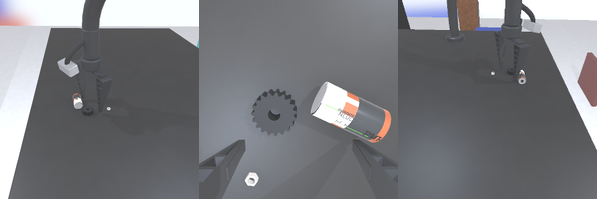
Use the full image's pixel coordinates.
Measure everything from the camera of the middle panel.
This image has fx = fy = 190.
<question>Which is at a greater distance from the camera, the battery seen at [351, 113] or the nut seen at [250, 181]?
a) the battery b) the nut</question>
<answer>b) the nut</answer>
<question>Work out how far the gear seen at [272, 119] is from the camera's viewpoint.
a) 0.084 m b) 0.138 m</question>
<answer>b) 0.138 m</answer>
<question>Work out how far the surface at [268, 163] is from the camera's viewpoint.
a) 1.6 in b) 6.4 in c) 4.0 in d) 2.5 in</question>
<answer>b) 6.4 in</answer>
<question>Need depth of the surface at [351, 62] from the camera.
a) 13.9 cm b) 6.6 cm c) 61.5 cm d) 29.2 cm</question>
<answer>a) 13.9 cm</answer>
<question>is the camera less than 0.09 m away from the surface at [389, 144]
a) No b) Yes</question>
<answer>a) No</answer>
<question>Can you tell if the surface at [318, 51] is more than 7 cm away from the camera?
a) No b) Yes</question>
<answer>b) Yes</answer>
